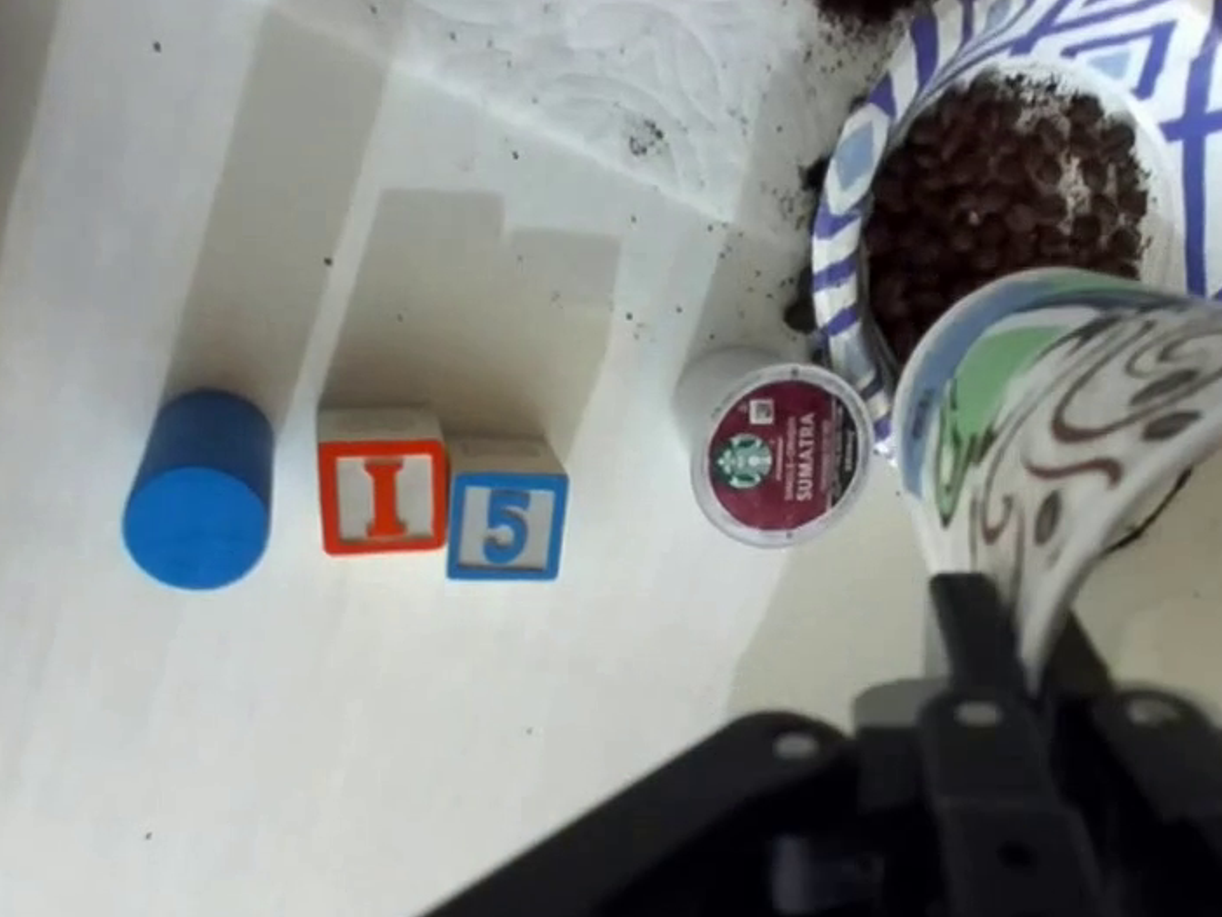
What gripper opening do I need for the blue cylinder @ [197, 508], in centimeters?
2.8 centimeters or so.

